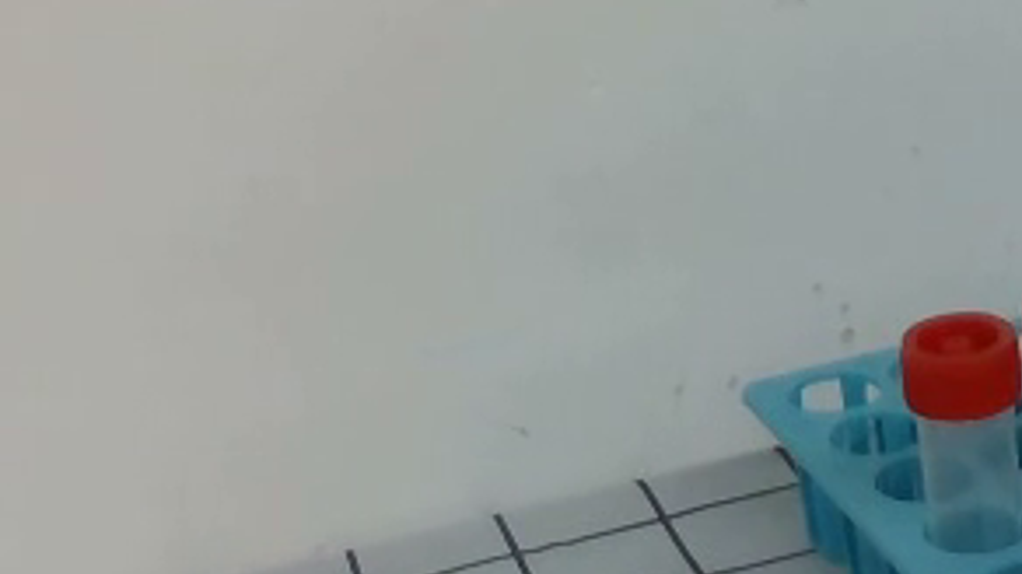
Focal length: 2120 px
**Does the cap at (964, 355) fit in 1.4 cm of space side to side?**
nope

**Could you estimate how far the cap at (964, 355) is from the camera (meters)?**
~0.51 m

